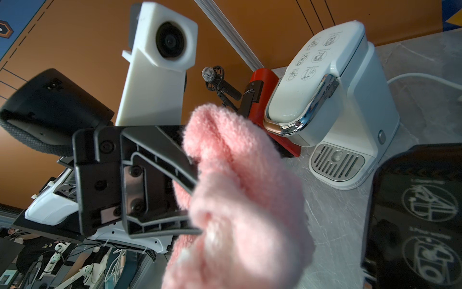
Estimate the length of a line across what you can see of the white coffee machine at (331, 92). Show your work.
Actual span ≈ 25.6 cm
Endpoints: (294, 57), (387, 146)
Span in the image = √((387 − 294)² + (146 − 57)²) = 129 px
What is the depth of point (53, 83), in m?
0.136
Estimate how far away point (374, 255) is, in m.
0.117
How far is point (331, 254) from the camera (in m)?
0.316
